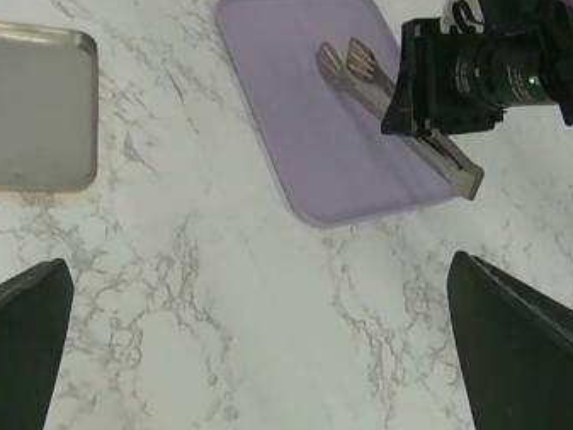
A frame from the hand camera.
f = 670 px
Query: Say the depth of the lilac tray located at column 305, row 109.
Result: The camera depth at the lilac tray located at column 305, row 109 is 72.9 cm.
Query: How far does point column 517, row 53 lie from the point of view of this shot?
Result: The range from the camera to point column 517, row 53 is 48.0 cm.
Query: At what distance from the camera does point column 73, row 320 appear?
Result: The camera sees point column 73, row 320 at a depth of 54.7 cm.
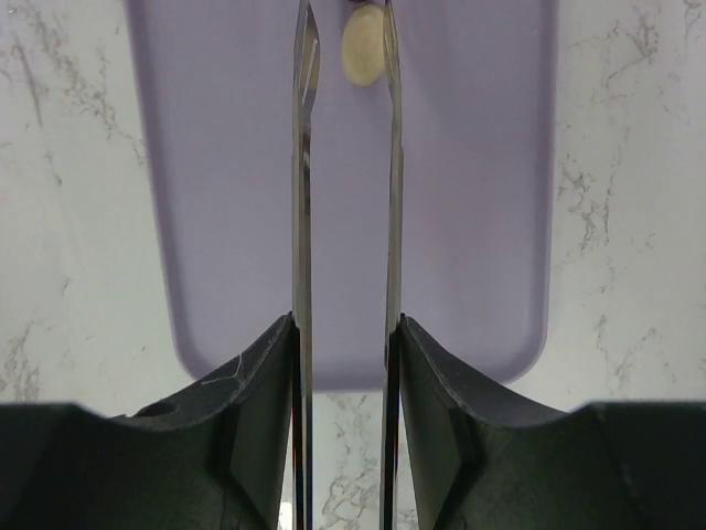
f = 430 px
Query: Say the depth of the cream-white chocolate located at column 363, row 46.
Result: The camera depth at the cream-white chocolate located at column 363, row 46 is 22.2 cm.
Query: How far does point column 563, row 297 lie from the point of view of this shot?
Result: The range from the camera to point column 563, row 297 is 25.6 cm.
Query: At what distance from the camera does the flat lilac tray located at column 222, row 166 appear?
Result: The camera sees the flat lilac tray located at column 222, row 166 at a depth of 24.7 cm.
